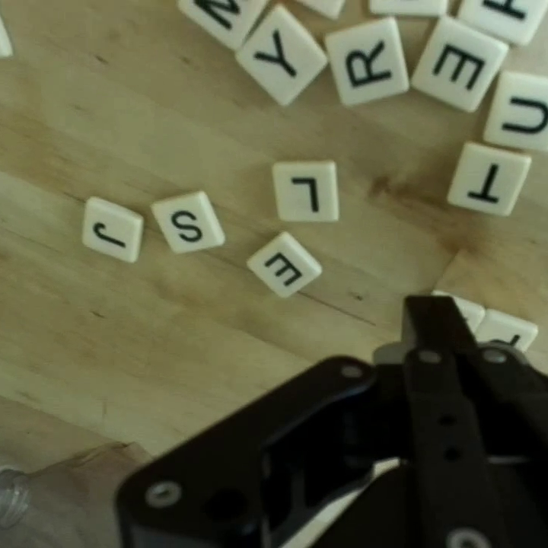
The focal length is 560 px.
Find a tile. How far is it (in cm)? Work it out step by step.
Pixel: (461, 59)
Edges: (425, 49), (492, 80)
Apparent size = √((492 - 425)² + (80 - 49)²) = 74 px
Actual size ≈ 1.9 cm
Distance from the camera = focal length · actual size / apparent size = 560 · 1.9 / 74 = 14.4 cm
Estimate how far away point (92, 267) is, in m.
0.202
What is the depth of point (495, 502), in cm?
7.5
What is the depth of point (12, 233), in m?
0.199
